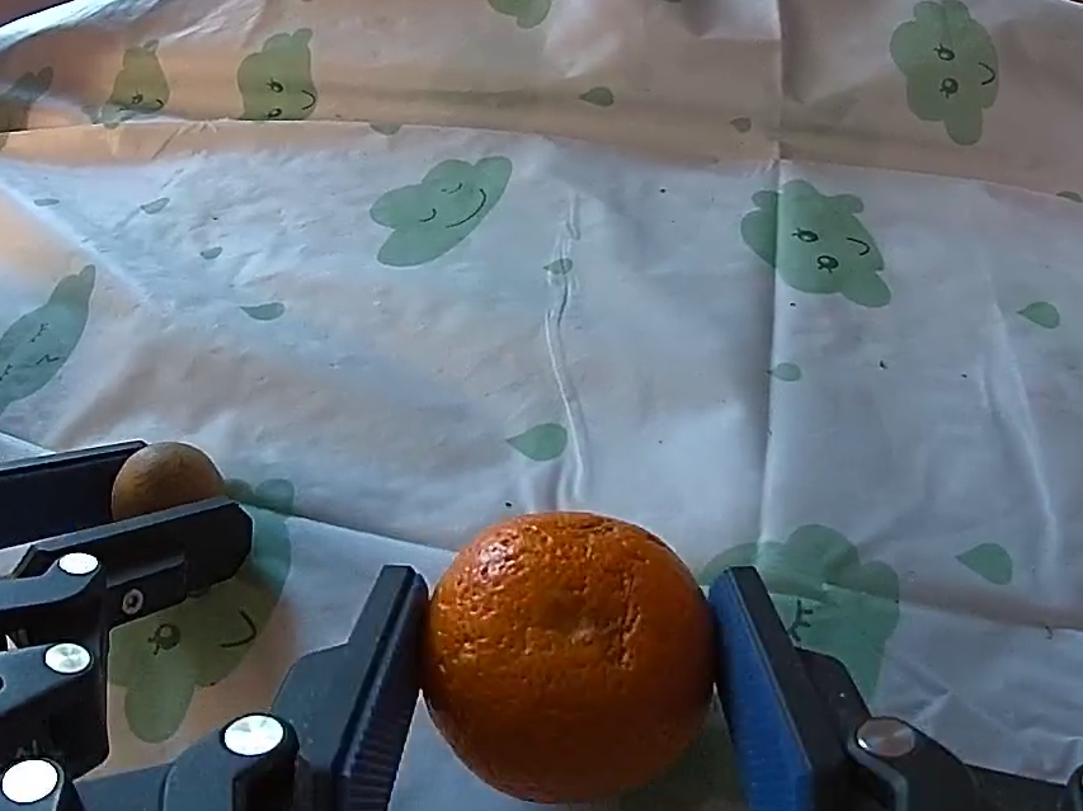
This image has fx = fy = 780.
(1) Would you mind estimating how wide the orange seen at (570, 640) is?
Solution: Looks like 4.1 cm.
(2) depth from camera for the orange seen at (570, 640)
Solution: About 10.0 cm from the camera.
